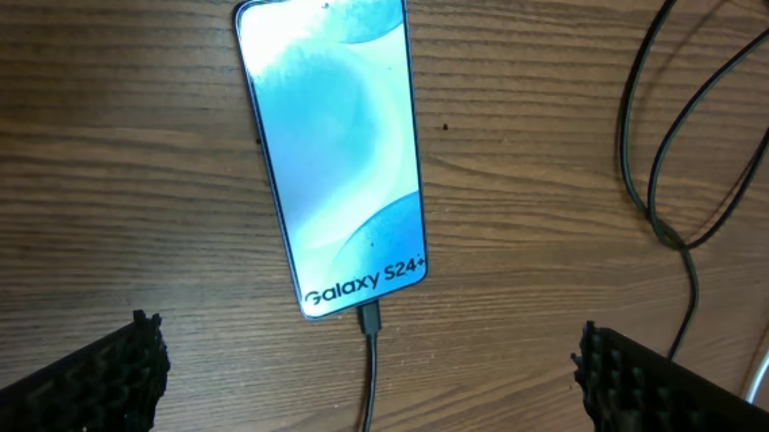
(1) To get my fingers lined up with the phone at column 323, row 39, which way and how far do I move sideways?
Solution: Close to 2.2 cm left.
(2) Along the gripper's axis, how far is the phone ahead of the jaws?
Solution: Around 12.7 cm to go.
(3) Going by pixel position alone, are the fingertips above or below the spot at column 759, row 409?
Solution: In the picture, the fingertips are above the spot at column 759, row 409.
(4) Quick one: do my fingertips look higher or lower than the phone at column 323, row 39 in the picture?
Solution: The fingertips are lower in the picture.
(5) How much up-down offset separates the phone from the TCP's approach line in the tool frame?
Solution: About 4.7 cm up.
